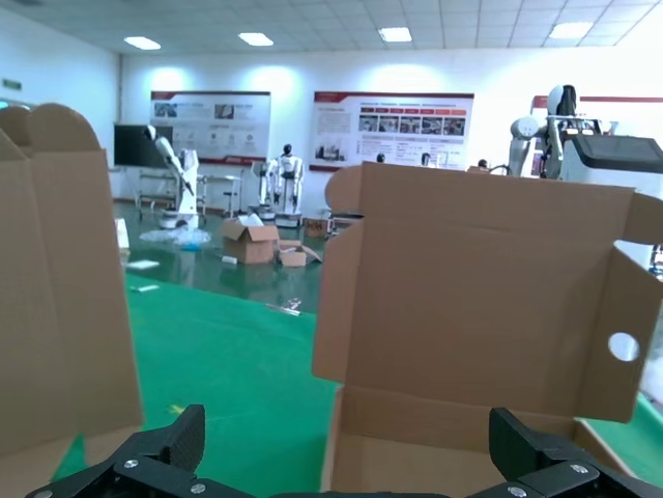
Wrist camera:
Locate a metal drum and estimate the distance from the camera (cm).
No metal drum in view, so I can't say.
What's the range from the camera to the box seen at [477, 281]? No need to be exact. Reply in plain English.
It's roughly 36 centimeters from the lens.
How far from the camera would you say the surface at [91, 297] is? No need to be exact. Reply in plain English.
About 30 centimeters from the camera.
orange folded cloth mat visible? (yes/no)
no
